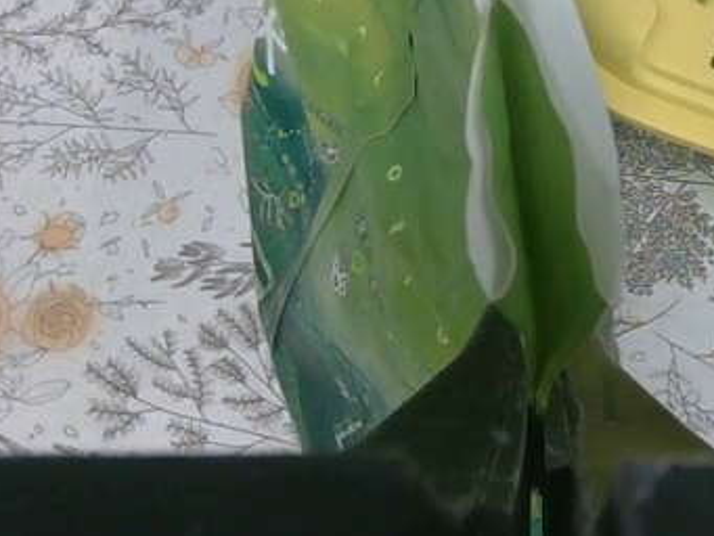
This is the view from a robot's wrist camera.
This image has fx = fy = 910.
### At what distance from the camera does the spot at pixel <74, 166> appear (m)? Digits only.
0.445

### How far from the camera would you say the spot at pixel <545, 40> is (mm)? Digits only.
121

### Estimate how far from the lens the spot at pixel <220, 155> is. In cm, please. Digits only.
43.8

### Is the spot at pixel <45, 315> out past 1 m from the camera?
No.

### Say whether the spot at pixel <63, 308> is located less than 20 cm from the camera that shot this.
No.

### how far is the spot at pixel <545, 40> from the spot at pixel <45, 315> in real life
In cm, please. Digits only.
35.5

